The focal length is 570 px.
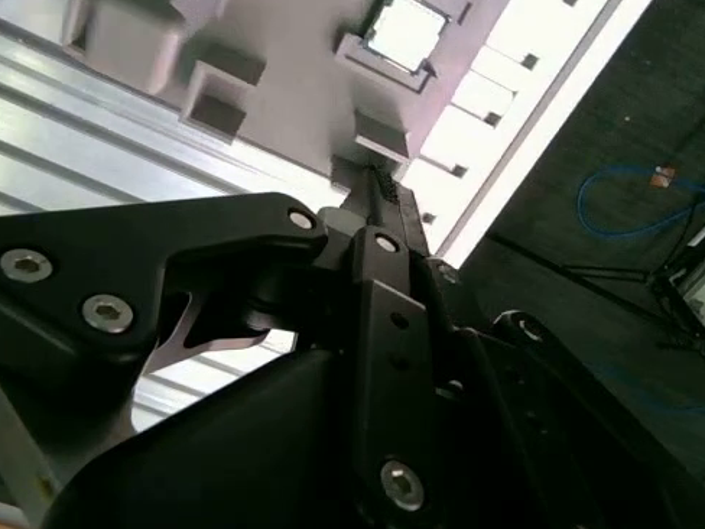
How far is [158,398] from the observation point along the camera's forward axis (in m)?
0.501

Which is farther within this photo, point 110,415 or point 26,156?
point 26,156

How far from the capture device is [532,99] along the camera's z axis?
0.349 m

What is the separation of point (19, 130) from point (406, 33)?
25.7 centimetres

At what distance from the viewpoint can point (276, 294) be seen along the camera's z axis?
0.114 meters

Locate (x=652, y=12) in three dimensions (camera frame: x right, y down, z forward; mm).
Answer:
(588, -495, 1107)

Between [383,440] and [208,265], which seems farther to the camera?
[208,265]

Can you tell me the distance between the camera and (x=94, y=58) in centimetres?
19.5

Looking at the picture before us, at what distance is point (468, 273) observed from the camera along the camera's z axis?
1457 millimetres

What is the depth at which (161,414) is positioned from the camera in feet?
1.676

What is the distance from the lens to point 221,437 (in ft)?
0.228

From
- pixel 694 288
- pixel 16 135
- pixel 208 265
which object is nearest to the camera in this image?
pixel 208 265

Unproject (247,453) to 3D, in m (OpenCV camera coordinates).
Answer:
(-0.013, 0.023, 0.070)

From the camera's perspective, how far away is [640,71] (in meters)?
1.172

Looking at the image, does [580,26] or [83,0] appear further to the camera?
[580,26]

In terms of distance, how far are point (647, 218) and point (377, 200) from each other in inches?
55.25

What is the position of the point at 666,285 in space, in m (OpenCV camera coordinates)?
(0.686, 0.045, 1.261)

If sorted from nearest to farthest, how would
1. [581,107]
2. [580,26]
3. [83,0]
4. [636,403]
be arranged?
[83,0] → [580,26] → [581,107] → [636,403]

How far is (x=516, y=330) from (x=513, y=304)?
143.8 cm

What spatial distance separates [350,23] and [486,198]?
147 millimetres

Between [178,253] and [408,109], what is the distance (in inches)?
11.01

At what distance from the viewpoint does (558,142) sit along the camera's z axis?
4.150 feet

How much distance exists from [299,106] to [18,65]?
0.176 meters
